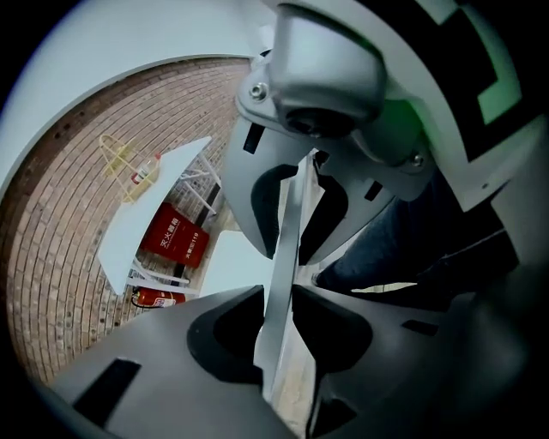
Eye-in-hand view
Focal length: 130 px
The estimated depth of pixel (281, 171) from the camera is 99 millimeters.
Measured point to point, pixel (208, 237) and pixel (184, 120) are 1143 millimeters apart.
The picture puts pixel (367, 204) at a depth of 95 millimeters.
Measured from the camera, pixel (208, 237) is 1171 millimeters away.
From the viewpoint of this photo, pixel (186, 270) is 1044 millimeters away.
Between pixel (186, 270) and pixel (158, 187), the distance is 936 millimeters.
Relative to the camera, pixel (170, 155) sits at a depth of 604 millimeters.
